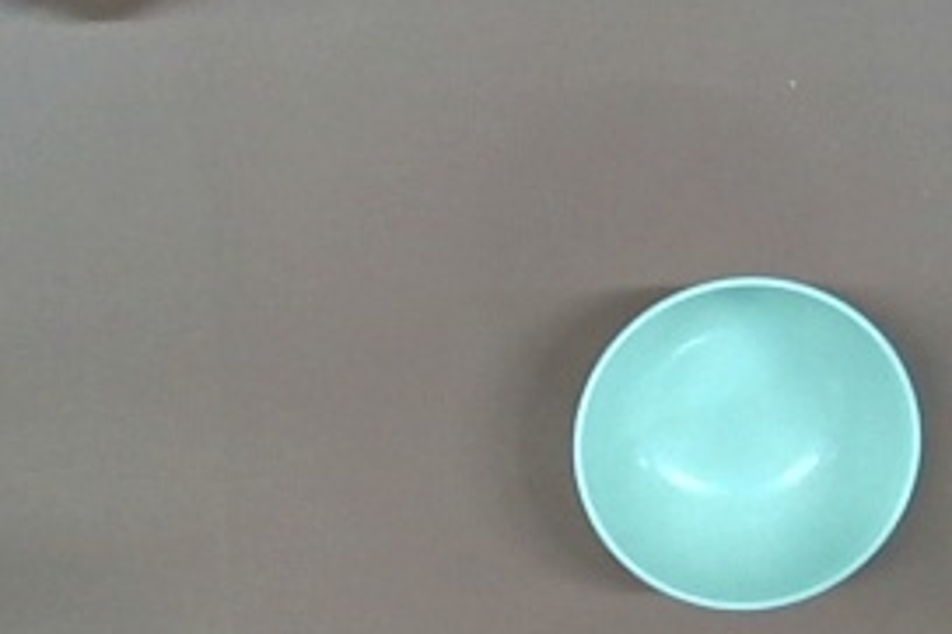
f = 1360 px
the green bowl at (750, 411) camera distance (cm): 57.2
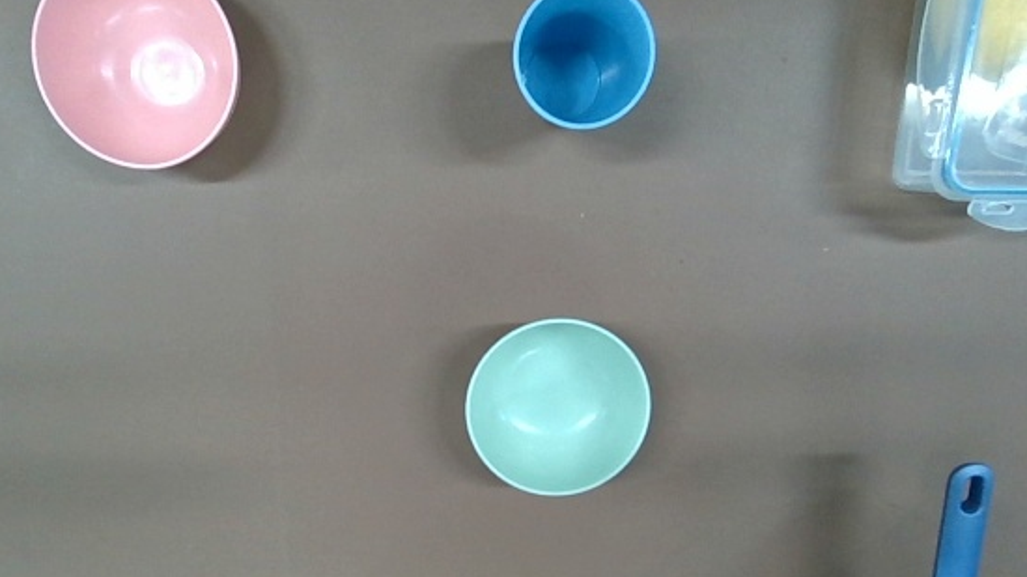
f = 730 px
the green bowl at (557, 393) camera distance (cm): 57.3
